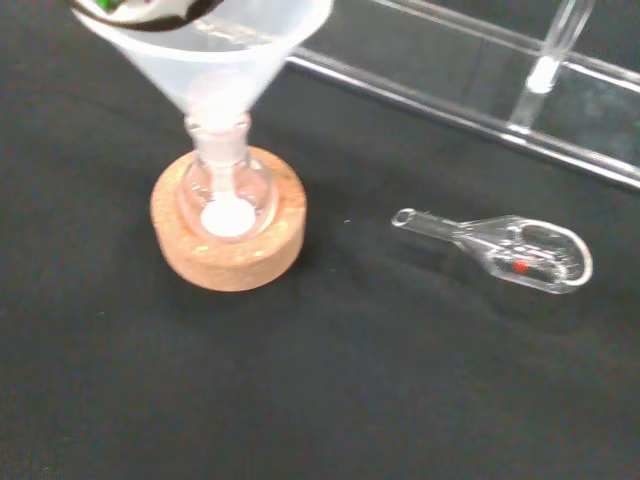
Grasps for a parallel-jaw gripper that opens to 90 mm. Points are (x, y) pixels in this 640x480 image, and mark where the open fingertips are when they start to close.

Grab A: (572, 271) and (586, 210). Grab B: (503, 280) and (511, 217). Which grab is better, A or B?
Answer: B

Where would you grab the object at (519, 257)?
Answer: [[486, 273], [494, 215]]

